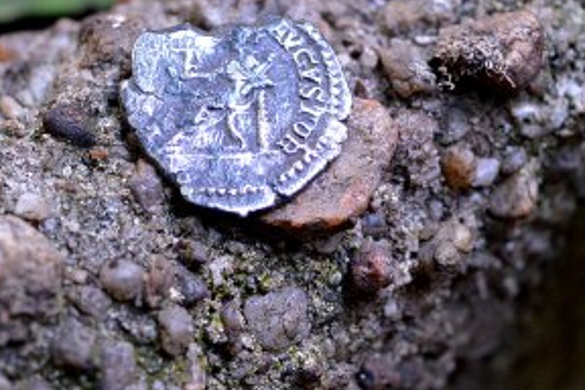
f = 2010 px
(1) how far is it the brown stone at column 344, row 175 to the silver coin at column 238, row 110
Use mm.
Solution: approximately 10 millimeters
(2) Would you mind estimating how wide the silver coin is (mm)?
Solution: approximately 17 millimeters
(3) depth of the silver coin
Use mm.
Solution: approximately 156 millimeters
